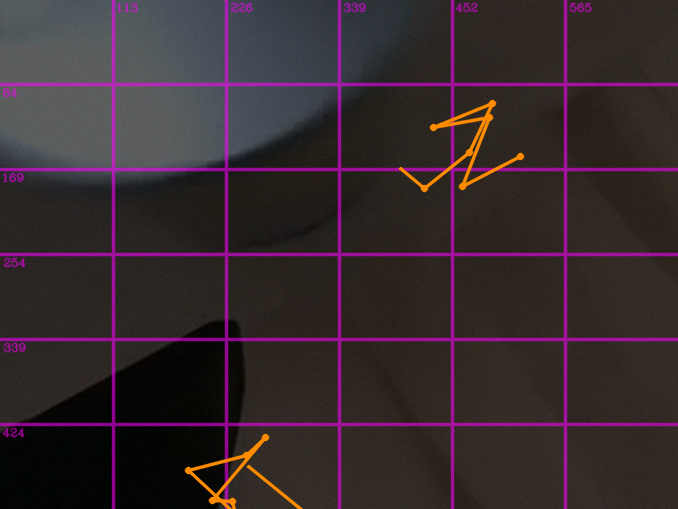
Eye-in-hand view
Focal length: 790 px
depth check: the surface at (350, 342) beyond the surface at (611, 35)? Yes
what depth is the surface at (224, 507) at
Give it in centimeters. Roughly 32.0 centimeters.
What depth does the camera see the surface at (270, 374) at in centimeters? Looks like 32.2 centimeters.
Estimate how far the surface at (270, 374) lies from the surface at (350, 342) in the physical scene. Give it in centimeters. Around 3.4 centimeters, point to point.
